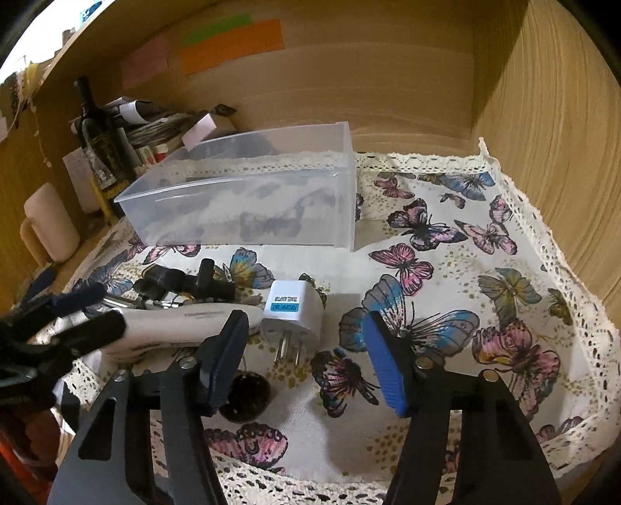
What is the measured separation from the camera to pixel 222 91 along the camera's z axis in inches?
13.50

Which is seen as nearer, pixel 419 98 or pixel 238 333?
pixel 238 333

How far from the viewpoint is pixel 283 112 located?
36.3cm

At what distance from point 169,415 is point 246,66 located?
456 millimetres

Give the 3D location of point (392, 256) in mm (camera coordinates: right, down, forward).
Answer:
(75, -2, 197)

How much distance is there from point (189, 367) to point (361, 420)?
9.5cm

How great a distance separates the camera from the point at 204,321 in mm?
146

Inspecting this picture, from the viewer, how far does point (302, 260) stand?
20.6 cm

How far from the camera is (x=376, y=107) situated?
0.325 metres

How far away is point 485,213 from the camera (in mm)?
223

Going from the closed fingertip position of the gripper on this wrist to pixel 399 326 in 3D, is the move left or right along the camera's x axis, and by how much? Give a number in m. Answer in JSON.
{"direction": "right", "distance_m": 0.063}

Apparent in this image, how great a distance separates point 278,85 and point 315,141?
14.7 cm

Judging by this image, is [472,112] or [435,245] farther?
[472,112]

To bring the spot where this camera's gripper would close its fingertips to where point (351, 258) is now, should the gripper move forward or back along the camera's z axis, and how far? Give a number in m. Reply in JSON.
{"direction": "forward", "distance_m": 0.071}

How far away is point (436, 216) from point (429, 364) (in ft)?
0.648

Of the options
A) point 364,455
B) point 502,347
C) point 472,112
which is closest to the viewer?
point 364,455

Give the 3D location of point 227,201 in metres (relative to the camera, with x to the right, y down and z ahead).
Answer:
(-0.065, -0.048, 0.192)

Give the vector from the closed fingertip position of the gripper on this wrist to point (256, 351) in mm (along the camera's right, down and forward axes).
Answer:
(-33, 25, 19)

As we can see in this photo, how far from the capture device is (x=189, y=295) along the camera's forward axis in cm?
18.5

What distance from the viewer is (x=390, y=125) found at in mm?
342

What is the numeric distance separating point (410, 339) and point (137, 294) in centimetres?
24.4

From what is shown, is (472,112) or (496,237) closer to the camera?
(496,237)

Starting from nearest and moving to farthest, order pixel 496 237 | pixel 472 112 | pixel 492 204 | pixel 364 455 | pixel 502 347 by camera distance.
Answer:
pixel 364 455 → pixel 502 347 → pixel 496 237 → pixel 492 204 → pixel 472 112

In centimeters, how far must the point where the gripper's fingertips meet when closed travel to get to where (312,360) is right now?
2.9

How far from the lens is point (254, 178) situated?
0.173m

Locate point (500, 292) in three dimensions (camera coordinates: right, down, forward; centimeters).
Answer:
(15.1, 2.6, 13.9)

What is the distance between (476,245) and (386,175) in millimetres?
162
